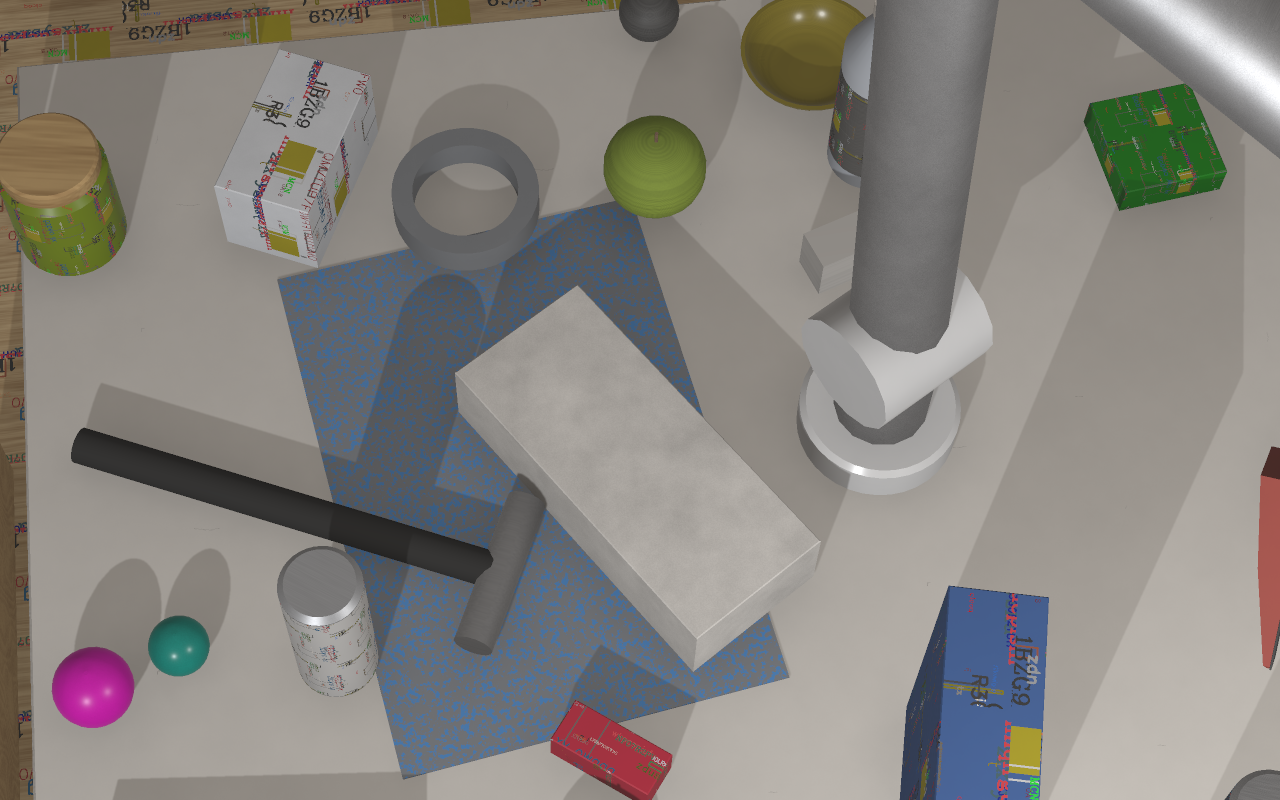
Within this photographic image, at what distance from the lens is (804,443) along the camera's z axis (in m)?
1.70

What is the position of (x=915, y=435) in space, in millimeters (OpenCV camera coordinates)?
(187, 24, 1682)

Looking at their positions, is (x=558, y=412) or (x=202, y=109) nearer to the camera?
(x=558, y=412)

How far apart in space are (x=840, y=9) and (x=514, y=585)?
521 mm

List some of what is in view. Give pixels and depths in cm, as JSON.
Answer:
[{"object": "ball", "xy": [178, 645], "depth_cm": 159.8}]

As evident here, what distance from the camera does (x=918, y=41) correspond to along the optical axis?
4.258 ft

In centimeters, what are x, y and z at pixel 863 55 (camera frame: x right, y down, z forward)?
(15.2, -23.5, 168.7)

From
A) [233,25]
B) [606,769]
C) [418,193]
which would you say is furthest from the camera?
[233,25]

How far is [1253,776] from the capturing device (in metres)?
1.48

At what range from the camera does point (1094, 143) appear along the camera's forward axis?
1.83 meters

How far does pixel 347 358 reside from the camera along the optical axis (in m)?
1.74

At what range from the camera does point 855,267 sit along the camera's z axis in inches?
60.12

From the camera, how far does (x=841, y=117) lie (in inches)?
69.07

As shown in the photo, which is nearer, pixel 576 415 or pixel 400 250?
pixel 576 415

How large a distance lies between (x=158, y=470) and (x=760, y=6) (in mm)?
583

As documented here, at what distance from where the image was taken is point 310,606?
4.947ft

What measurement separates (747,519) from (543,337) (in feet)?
0.63

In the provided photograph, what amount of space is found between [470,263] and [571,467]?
204 millimetres
